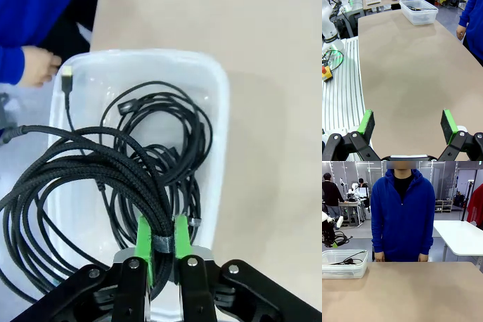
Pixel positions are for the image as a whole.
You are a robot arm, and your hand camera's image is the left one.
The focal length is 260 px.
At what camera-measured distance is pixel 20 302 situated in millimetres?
1864

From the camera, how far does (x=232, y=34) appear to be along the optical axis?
0.34 m

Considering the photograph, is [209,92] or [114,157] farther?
[209,92]

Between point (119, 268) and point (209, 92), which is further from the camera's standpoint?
point (209, 92)

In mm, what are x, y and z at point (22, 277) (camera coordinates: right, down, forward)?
(-1169, 976, 1769)

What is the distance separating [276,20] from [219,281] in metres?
0.38

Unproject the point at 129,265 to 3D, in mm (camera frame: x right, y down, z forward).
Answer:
(-14, 45, 104)

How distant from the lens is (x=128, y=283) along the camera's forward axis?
0.302 ft

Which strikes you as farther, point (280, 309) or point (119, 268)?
point (119, 268)

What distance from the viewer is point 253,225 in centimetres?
36.5

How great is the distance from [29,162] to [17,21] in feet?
4.36

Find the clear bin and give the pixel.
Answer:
(221, 121)

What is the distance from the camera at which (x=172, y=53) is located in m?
0.26

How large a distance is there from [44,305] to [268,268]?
38.0 centimetres

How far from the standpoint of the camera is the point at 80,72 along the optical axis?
297 millimetres

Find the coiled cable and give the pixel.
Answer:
[74,198]

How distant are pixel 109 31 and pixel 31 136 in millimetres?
1383

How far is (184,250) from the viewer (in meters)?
0.12

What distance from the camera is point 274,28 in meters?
0.32
